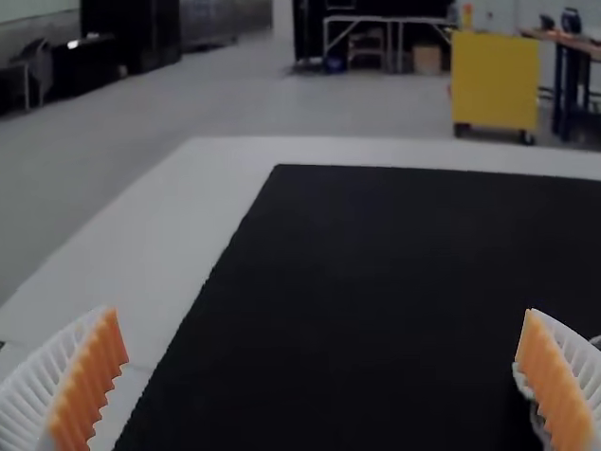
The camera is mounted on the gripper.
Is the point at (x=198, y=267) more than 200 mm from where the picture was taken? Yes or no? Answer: Yes.
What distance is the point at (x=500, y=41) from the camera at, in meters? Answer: 3.212
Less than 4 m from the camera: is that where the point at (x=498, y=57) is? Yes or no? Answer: Yes.
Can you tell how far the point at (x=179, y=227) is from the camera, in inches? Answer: 27.0
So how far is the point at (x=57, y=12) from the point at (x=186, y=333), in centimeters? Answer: 652.4
